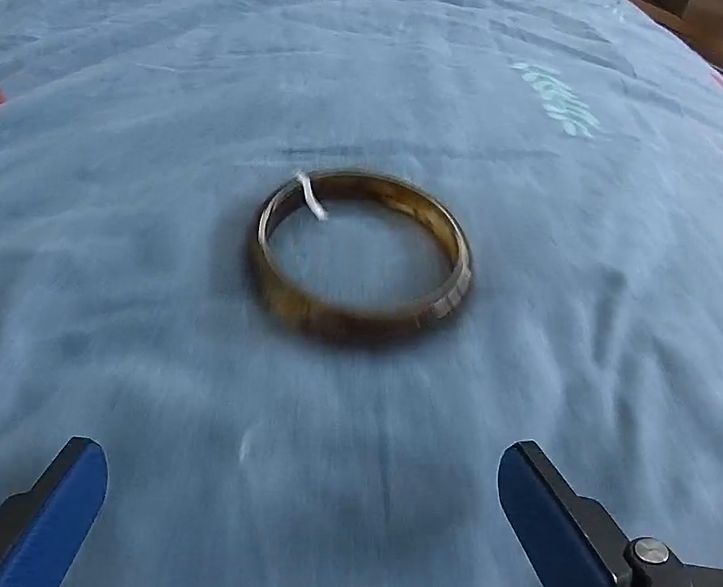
the spot at pixel (612, 75) range from camera (cm)	35
the spot at pixel (94, 476) depth (from camera) (cm)	10
measured depth of the spot at pixel (569, 435) (cm)	14
sensor-to-spot at pixel (105, 95) distance (cm)	21
